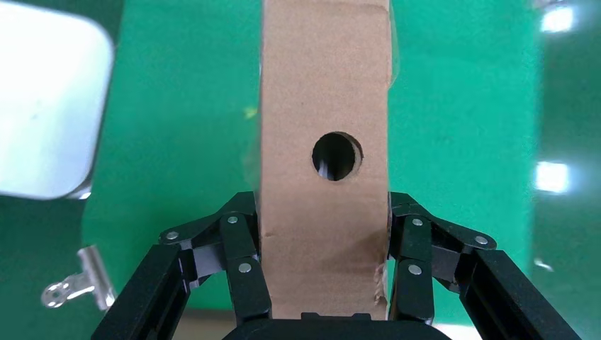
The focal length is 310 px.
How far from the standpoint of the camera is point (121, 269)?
40.1 cm

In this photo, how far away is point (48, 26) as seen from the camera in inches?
18.11

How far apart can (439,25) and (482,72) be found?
3.85 inches

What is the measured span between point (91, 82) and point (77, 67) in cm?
3.1

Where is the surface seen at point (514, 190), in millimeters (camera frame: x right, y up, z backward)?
(316, -26, -458)

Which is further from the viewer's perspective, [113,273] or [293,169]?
[113,273]

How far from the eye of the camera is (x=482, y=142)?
459 mm

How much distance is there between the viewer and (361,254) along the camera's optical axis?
117 millimetres

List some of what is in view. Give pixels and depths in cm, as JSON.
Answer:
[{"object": "box", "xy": [324, 92], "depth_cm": 11.7}]

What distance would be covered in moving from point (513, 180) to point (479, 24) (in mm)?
248

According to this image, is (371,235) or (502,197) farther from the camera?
(502,197)

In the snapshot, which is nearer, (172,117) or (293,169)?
(293,169)

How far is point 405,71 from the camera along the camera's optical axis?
1.517ft

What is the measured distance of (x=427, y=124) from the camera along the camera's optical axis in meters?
0.456

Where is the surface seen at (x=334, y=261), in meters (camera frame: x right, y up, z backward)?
(0.012, -0.033, -0.116)

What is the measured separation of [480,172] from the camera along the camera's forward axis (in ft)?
1.494

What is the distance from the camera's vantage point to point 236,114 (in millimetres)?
436

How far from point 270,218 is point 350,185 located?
3.3 cm
